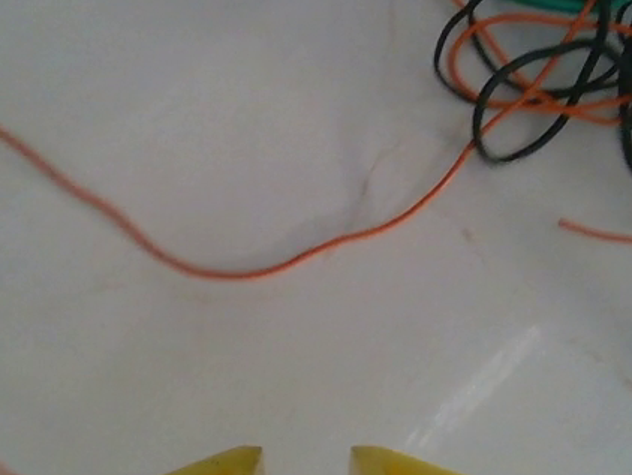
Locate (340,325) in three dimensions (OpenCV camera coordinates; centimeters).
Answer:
(0.7, 2.6, 17.1)

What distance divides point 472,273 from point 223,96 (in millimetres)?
90

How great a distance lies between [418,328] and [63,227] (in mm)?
105

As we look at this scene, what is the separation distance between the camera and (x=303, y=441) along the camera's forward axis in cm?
16.7

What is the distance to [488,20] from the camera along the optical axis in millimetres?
182

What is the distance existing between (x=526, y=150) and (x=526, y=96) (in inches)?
0.63

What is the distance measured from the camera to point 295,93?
17.1 cm

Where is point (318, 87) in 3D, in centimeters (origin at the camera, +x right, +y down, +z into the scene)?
(0.1, -4.3, 17.3)

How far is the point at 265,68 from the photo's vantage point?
170mm

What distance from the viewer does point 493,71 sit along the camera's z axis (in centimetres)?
18.3

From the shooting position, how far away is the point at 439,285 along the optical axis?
0.582ft

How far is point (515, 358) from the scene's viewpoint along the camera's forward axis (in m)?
0.181

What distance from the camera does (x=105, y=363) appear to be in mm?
158

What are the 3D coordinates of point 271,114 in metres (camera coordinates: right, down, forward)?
(-0.013, -0.035, 0.170)

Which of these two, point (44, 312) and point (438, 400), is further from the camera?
point (438, 400)

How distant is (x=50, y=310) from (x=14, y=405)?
27mm

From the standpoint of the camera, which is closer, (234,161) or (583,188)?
(234,161)

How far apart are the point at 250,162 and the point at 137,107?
0.035 metres

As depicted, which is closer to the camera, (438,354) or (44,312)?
(44,312)

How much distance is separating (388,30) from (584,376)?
123mm

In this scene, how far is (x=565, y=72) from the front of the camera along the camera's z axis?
0.188 meters
